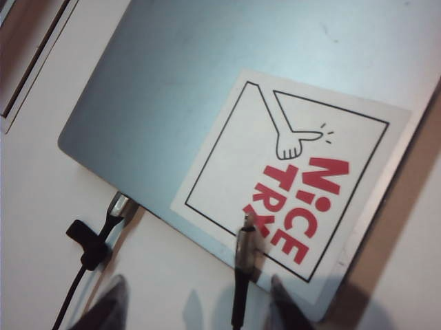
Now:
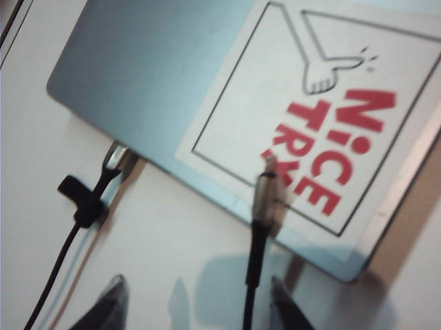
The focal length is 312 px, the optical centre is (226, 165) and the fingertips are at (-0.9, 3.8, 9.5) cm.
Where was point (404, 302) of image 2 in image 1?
out of view
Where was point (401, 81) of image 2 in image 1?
[352, 153]
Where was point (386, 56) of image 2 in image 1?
[341, 131]
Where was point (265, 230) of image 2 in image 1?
[247, 276]
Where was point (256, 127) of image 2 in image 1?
[239, 185]
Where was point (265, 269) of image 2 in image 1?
[249, 310]
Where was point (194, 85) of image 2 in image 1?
[186, 147]
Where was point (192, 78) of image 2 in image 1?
[184, 141]
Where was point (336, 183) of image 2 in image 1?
[304, 236]
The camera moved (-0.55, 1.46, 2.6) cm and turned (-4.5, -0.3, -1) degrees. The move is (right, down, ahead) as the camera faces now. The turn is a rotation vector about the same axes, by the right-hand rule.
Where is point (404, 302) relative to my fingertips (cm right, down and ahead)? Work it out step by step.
Same point in image 1: out of view, so can't triangulate
Depth ≈ 11.4 cm
Right of the camera = (x - centre x) · depth / focal length = (404 - 226) · 11.4 / 312 = 6.5 cm
Down from the camera = (y - centre y) · depth / focal length = (302 - 165) · 11.4 / 312 = 5.0 cm
From the fingertips = (right, down, depth) - fingertips = (6.5, 5.0, 11.4) - (-0.9, 3.8, 9.5) = (7.4, 1.2, 1.9) cm
Is that point where the fingertips would close? no
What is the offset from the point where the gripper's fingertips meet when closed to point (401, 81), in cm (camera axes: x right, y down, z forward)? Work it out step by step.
Same point in image 1: (352, 153)
Lens distortion: small
Without the rotation = (352, 153) rotated by (4.5, 0.3, 1) degrees = (355, 131)
Shift in y = 131 - 81 = 50 px
Pixels from centre = 131 - 165 = -34 px
Depth = (focal length · move down - pixels from centre · move ahead) / shift = (312 · 1.46 - (-34) · 2.6) / 50 = (455.52 - (-88.4)) / 50 = 543.92 / 50 = 10.9 cm
Right of the camera = (x - centre x) · depth / focal length = (401 - 226) · 10.9 / 312 = 6.1 cm
Down from the camera = (y - centre y) · depth / focal length = (81 - 165) · 10.9 / 312 = -2.9 cm
From the fingertips = (right, down, depth) - fingertips = (6.1, -2.9, 10.9) - (-0.9, 3.8, 9.5) = (7.0, -6.7, 1.4) cm
Is that point where the fingertips would close? no
